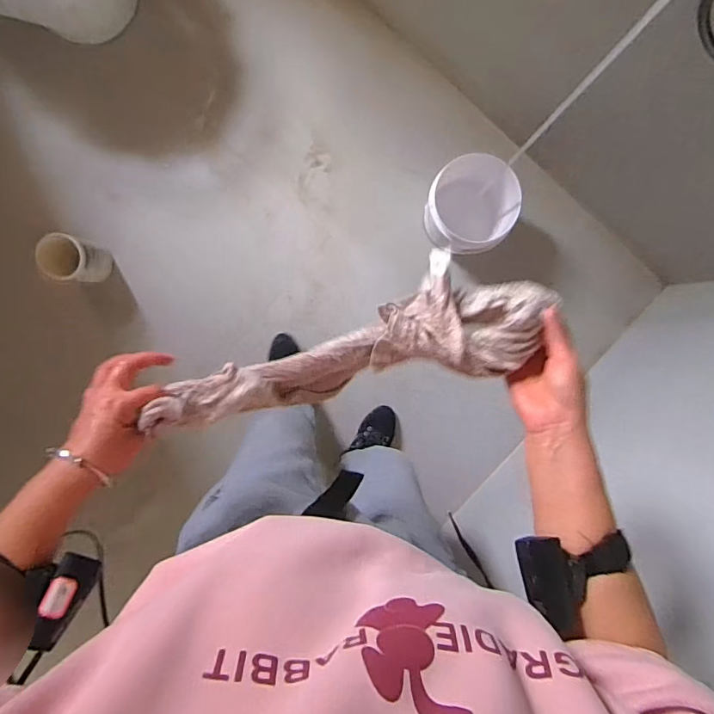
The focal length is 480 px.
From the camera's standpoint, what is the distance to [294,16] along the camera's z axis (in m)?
1.227

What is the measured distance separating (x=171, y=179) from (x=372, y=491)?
107.5cm

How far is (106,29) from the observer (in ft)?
3.739

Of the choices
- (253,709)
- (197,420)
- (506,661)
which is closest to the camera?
(253,709)

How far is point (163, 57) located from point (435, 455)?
132.0cm

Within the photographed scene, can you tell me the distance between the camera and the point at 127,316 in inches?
53.31

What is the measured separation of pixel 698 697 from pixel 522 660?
0.123m

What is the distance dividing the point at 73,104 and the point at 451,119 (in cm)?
100.5

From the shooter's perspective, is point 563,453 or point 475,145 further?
point 475,145

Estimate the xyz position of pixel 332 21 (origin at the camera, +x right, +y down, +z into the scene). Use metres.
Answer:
(-0.062, -0.847, 1.221)

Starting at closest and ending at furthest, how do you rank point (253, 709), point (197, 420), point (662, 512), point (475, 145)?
1. point (253, 709)
2. point (197, 420)
3. point (662, 512)
4. point (475, 145)

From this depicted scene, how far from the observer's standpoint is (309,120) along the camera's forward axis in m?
1.297

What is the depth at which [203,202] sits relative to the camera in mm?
1369

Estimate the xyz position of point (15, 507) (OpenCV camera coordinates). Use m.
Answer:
(-0.286, 0.126, 0.404)

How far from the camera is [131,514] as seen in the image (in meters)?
1.474

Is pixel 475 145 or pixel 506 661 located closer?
pixel 506 661

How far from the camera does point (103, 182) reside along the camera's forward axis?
1.337 metres

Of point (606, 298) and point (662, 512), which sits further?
point (606, 298)

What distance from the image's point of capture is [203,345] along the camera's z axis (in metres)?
1.347

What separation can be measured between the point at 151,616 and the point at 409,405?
113.5 cm

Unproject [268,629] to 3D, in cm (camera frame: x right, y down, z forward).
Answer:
(-5.1, 15.9, 28.2)

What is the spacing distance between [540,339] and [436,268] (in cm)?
12.6

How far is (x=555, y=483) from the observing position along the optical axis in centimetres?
43.6
